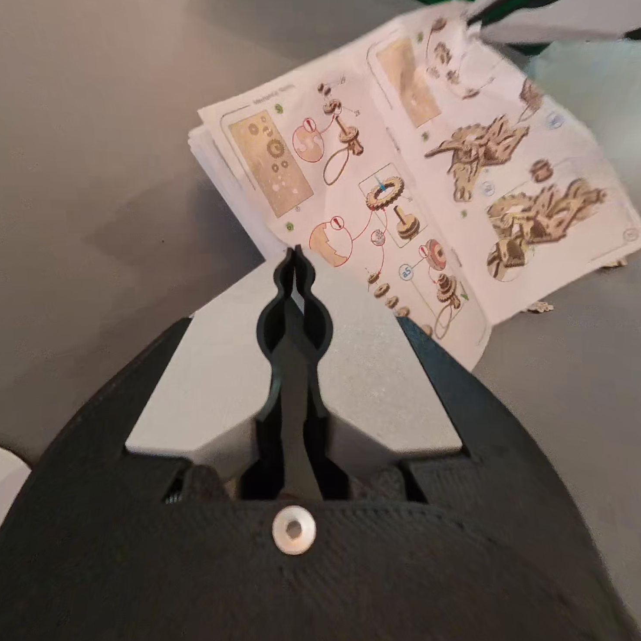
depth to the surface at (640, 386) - 23.5 centimeters.
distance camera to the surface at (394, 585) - 4.8 centimeters.
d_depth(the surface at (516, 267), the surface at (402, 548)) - 13.6 centimeters.
